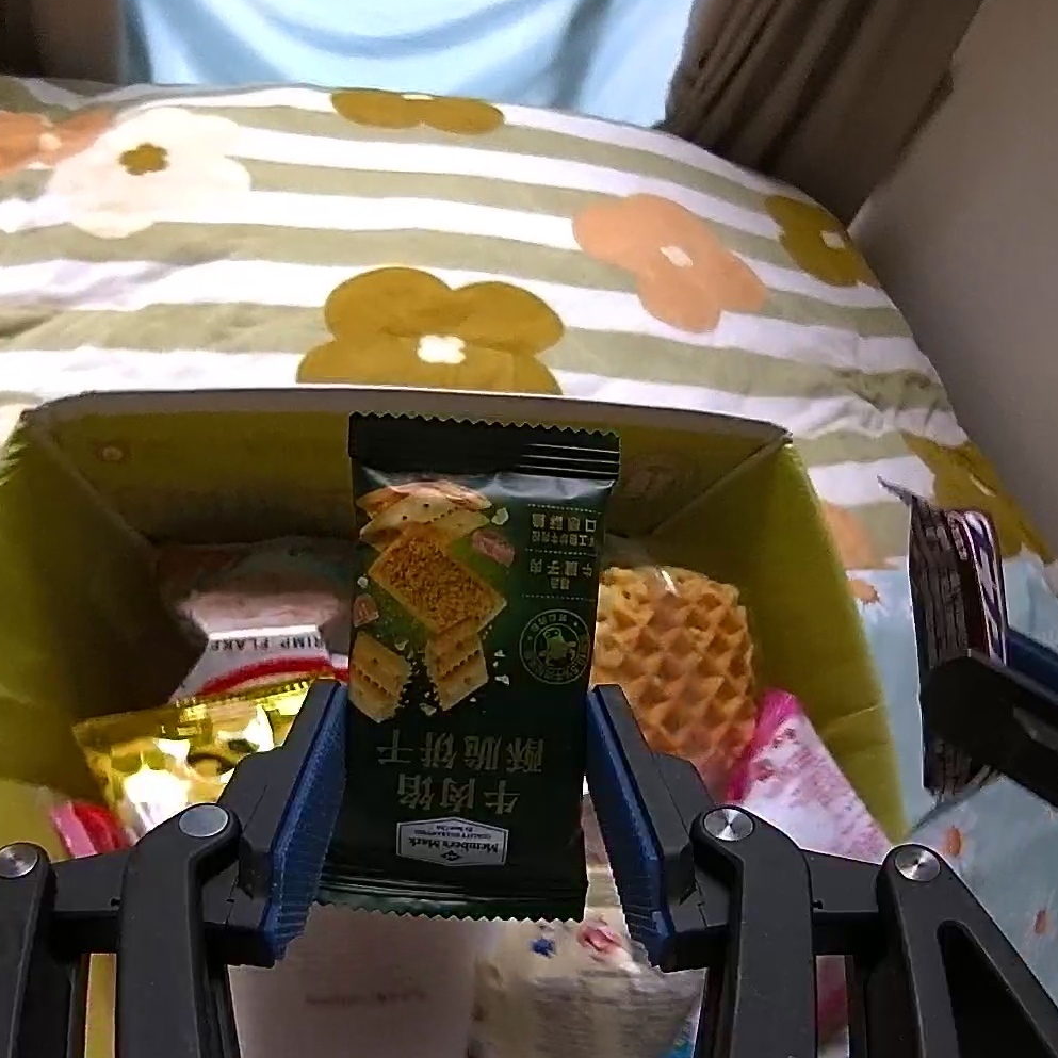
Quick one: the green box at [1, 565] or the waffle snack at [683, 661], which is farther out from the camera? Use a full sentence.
From the camera's viewpoint, the farther of the waffle snack at [683, 661] and the green box at [1, 565] is the waffle snack.
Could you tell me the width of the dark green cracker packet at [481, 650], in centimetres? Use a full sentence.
The dark green cracker packet at [481, 650] has a width of 4.1 cm.
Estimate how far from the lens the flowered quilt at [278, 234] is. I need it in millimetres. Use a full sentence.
The flowered quilt at [278, 234] appears at a camera distance of 698 mm.
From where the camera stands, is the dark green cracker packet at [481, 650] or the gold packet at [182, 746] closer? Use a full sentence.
Of the gold packet at [182, 746] and the dark green cracker packet at [481, 650], the one nearer the lens is the dark green cracker packet.
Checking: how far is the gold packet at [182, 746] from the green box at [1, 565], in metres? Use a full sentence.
As the crow flies, the gold packet at [182, 746] to the green box at [1, 565] is 0.086 m.
